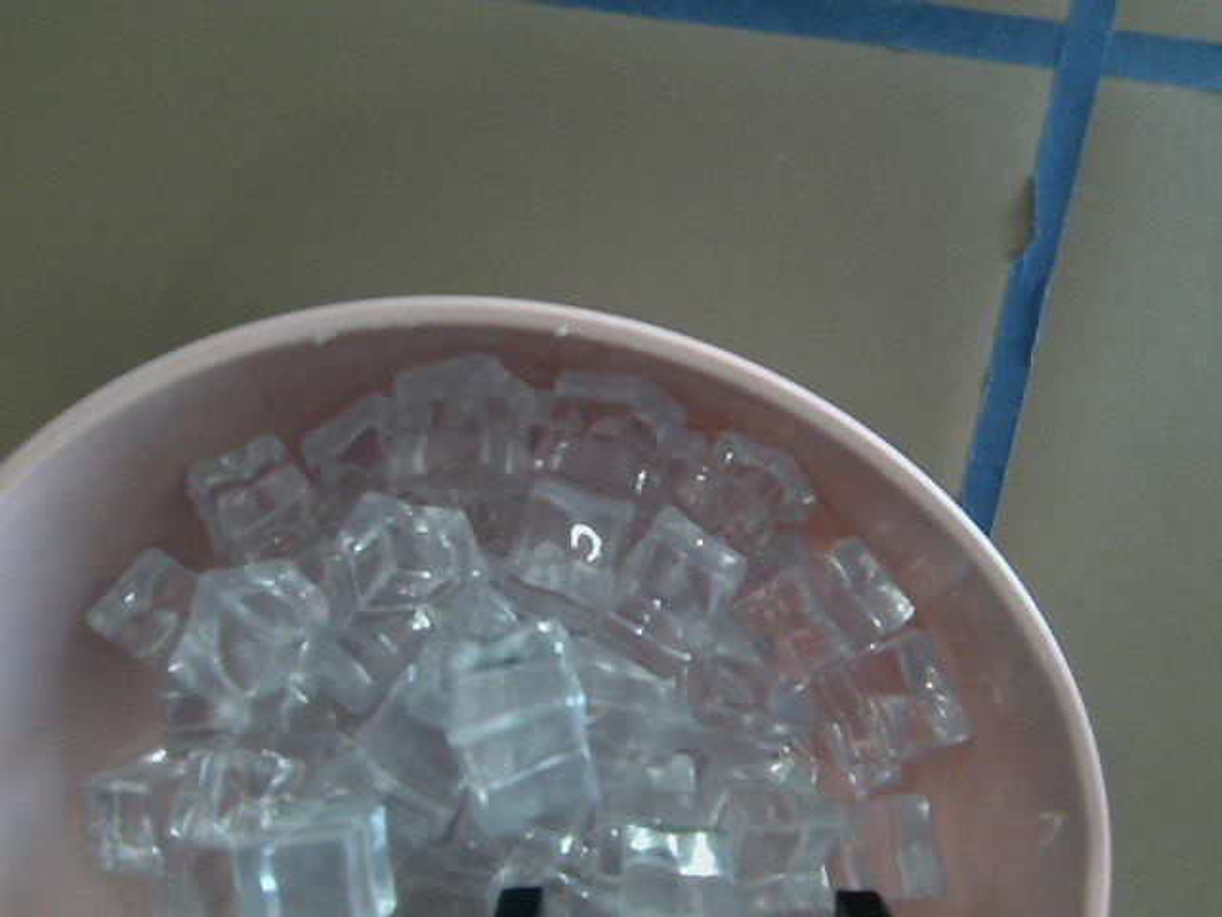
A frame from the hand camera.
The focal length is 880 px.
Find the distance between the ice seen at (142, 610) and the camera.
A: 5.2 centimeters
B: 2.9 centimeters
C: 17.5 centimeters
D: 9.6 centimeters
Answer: C
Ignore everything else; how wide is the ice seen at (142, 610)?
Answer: 1.5 centimeters
